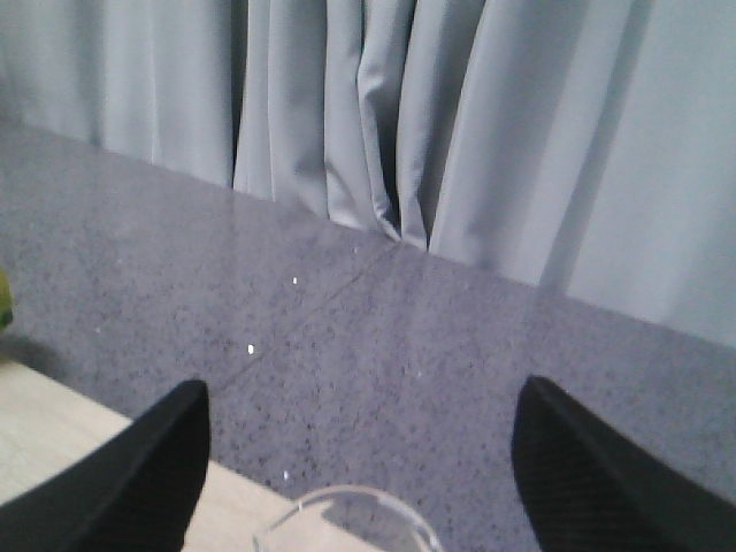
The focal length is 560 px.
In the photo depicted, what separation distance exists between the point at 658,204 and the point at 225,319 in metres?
0.35

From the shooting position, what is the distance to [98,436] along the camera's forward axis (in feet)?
0.80

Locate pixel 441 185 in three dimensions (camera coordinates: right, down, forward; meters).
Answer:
(0.063, -0.071, 0.517)

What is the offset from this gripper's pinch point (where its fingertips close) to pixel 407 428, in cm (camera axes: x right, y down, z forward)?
(1.8, 5.7, 18.7)

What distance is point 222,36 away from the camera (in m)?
0.57

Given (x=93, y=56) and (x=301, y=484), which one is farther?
(x=93, y=56)

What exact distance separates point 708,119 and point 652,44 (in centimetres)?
7.1

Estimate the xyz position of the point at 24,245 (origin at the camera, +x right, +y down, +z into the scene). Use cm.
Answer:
(-26.3, -1.3, 43.0)

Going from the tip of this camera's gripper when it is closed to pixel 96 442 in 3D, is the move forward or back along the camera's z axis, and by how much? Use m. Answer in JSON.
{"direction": "forward", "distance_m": 0.124}

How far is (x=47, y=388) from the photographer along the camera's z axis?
10.46 inches

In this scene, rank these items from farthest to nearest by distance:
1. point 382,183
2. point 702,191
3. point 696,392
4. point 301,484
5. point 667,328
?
point 382,183 → point 667,328 → point 702,191 → point 696,392 → point 301,484

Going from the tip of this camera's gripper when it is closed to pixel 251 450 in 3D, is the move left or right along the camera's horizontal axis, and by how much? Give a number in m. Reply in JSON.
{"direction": "left", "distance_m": 0.059}

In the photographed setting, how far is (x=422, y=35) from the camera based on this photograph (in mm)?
460

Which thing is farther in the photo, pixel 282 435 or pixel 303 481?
pixel 282 435

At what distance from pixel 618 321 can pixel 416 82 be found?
25.9 centimetres

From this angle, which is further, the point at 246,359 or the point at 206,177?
the point at 206,177

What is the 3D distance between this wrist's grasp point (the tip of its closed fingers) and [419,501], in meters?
0.16

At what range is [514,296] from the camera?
1.575ft

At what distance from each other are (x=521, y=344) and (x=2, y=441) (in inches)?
12.30

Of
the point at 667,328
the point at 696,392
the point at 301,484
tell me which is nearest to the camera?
the point at 301,484

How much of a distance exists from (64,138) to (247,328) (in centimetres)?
46.8

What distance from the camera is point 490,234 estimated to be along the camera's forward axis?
0.52 meters

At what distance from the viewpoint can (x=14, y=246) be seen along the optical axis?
426 millimetres

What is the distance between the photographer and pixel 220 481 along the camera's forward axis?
231mm

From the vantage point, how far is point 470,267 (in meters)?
0.52

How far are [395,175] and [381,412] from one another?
27.3 cm

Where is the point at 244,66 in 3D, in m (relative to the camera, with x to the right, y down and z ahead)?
(-0.133, -0.205, 0.590)
